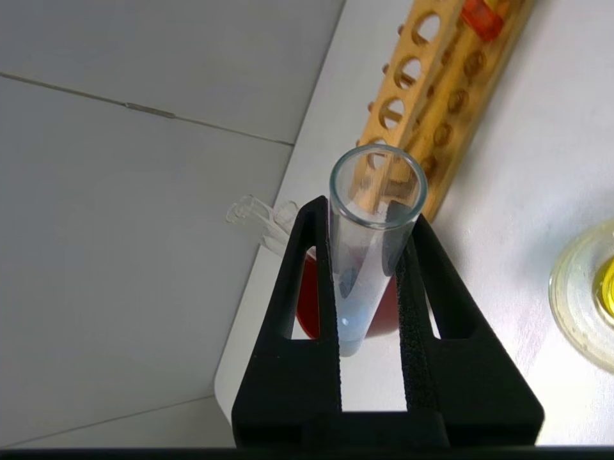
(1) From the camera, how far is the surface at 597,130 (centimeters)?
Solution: 26.4 cm
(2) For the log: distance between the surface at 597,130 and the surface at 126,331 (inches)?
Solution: 20.3 in
